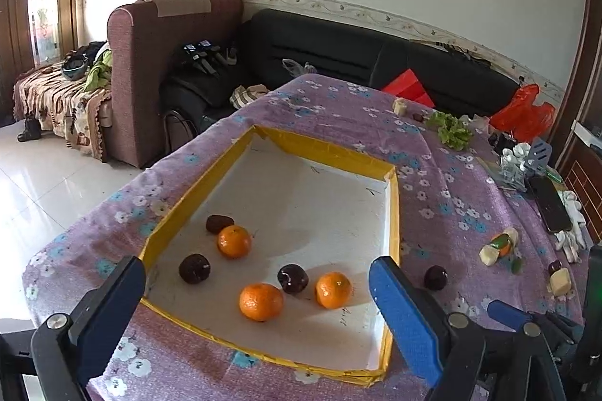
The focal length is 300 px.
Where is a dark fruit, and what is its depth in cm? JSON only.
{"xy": [292, 277], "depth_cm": 25.9}
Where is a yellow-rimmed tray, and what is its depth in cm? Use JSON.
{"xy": [316, 204], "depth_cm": 37.8}
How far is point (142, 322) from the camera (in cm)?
22.0
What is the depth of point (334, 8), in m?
1.59
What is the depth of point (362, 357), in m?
0.21
